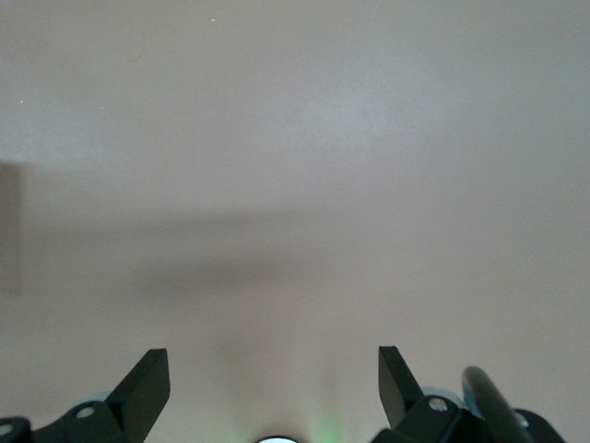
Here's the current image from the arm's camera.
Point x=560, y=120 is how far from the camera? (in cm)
60.0 cm

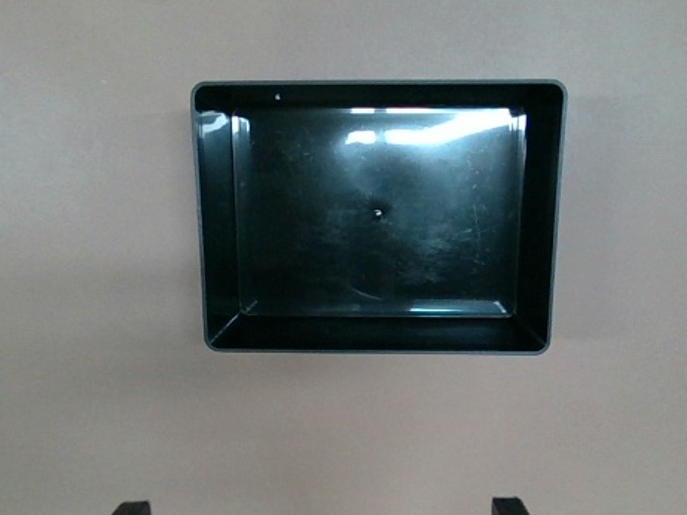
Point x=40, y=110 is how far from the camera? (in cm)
62.4 cm

